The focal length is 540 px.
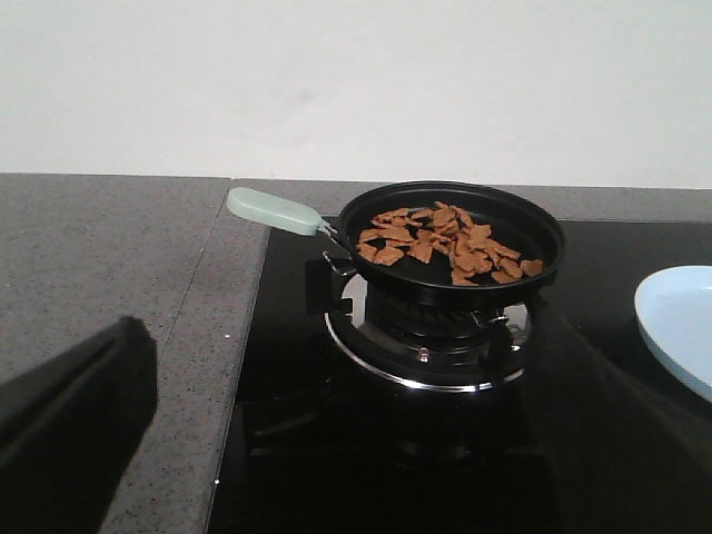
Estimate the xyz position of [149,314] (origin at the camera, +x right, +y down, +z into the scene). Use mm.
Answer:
(-170, 59, 448)

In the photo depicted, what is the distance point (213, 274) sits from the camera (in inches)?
19.74

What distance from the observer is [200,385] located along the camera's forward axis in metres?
0.383

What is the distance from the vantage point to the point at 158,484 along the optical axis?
316 millimetres

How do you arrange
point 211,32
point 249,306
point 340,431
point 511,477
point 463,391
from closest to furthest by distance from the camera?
point 511,477 < point 340,431 < point 463,391 < point 249,306 < point 211,32

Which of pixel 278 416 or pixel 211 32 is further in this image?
pixel 211 32

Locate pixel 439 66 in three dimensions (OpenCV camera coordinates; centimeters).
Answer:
(9.4, -19.9, 61.7)

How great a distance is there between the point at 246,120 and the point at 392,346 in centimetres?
36.5

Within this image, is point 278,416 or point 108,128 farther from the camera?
point 108,128

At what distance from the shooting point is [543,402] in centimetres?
9.6

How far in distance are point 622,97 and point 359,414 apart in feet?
1.656

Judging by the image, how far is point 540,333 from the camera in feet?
0.332

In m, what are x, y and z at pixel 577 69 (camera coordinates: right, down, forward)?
(0.251, -0.196, 0.624)

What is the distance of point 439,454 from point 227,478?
5.00 inches

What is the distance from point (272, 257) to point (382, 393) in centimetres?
19.9

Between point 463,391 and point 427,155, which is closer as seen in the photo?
point 463,391

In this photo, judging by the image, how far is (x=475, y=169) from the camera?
2.257ft

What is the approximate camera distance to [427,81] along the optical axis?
627 millimetres

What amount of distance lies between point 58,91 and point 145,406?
0.643m

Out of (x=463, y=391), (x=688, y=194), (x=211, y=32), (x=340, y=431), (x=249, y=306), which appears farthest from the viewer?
(x=688, y=194)

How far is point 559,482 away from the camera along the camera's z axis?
9.0 cm

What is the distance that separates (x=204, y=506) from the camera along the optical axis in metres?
0.305
